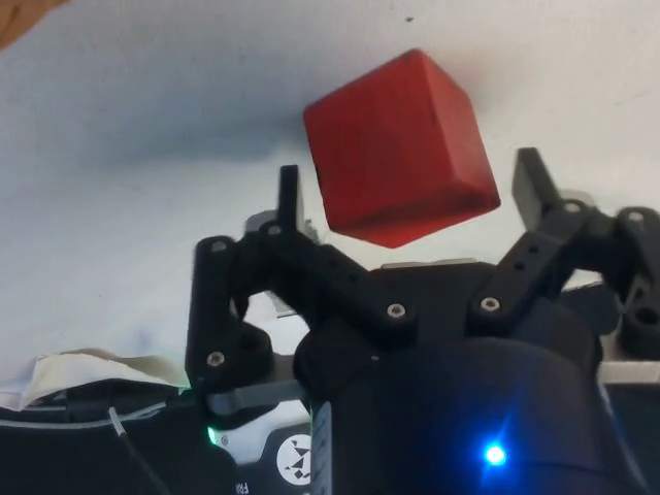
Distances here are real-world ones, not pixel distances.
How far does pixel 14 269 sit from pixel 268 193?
144mm

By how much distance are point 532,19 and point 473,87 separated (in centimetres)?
4.0

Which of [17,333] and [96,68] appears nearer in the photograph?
[96,68]

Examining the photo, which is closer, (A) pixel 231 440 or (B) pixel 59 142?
(B) pixel 59 142

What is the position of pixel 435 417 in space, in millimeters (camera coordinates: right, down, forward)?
(18, 28, 112)

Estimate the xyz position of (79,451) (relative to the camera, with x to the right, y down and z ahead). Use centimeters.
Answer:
(-33.1, 25.3, 83.2)

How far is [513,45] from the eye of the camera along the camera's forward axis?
0.740 ft

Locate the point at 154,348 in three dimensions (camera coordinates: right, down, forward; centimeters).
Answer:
(-15.5, 7.8, 54.8)

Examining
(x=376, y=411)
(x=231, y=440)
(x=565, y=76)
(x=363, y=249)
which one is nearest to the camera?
(x=376, y=411)

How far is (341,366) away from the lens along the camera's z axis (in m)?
0.136

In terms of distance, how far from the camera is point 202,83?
8.17 inches

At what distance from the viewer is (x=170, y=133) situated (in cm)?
23.4

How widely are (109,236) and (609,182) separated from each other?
0.994ft

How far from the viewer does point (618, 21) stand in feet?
0.738

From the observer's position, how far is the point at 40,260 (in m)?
0.329

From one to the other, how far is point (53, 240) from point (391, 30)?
19.8 cm

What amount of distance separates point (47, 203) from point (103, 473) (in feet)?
2.191

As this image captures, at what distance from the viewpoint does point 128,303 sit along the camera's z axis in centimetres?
44.1

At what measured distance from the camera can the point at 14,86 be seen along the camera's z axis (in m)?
0.190

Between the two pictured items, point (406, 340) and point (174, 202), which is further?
point (174, 202)

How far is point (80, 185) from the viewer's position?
10.17 inches

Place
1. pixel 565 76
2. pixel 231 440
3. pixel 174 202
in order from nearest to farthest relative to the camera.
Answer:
pixel 565 76
pixel 174 202
pixel 231 440

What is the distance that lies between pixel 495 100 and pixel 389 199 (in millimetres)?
84
